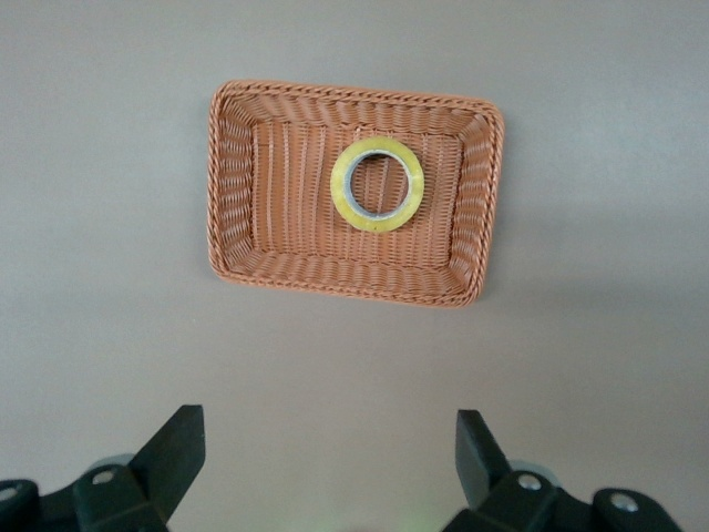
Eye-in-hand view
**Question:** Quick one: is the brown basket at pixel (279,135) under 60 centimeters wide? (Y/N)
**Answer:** Y.

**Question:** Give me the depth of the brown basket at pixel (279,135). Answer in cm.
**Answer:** 56.2 centimeters.

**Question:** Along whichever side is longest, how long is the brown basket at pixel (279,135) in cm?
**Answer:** 34.5 centimeters.

